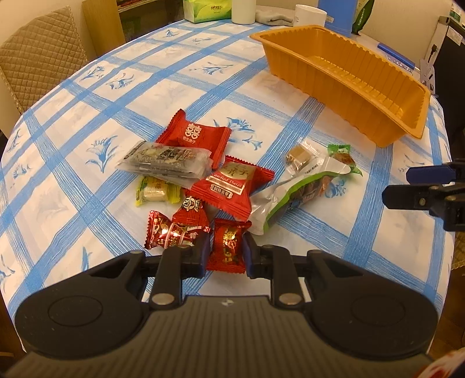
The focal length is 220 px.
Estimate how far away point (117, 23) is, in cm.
66.5
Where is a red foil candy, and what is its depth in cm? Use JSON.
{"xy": [226, 253], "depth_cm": 13.9}
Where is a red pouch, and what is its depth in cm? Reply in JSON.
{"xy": [181, 133], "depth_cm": 20.7}
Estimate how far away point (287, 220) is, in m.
0.187
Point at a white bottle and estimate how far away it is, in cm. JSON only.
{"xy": [243, 9], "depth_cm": 45.0}
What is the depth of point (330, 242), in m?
0.175
